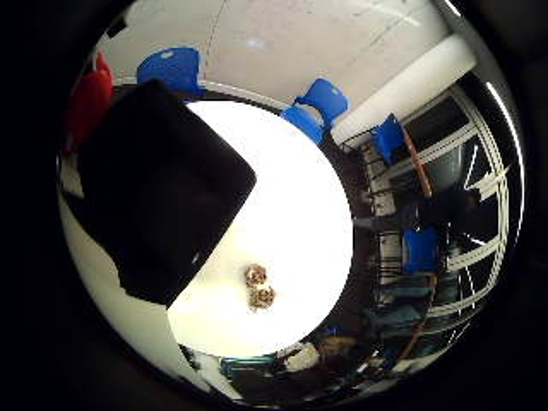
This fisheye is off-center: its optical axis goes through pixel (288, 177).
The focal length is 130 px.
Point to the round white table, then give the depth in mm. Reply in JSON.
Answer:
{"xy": [309, 206], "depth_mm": 519}

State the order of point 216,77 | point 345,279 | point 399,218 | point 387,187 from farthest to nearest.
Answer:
1. point 387,187
2. point 216,77
3. point 399,218
4. point 345,279

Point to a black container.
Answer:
(163,189)

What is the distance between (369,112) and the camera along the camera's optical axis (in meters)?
1.542

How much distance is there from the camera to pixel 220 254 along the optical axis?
30.7cm

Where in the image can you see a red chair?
(89, 95)

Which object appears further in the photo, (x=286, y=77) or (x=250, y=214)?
(x=286, y=77)

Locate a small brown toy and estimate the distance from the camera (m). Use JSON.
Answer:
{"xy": [259, 286], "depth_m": 0.266}

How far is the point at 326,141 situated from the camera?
217.9 cm

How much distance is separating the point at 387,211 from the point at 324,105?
2273mm

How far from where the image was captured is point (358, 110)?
1.611 meters

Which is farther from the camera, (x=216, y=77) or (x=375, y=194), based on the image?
(x=375, y=194)

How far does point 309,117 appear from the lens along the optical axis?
131.3 centimetres

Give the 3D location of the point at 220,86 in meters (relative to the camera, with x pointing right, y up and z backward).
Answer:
(-0.940, 1.204, -1.374)

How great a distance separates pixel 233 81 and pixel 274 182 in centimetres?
167.2

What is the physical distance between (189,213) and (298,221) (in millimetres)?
375

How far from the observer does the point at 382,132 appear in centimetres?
130.0

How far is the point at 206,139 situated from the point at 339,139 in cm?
216.5

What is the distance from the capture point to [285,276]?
366mm

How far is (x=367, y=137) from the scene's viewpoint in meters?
1.785

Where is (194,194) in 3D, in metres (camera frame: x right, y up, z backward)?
(-0.289, -0.059, -0.331)
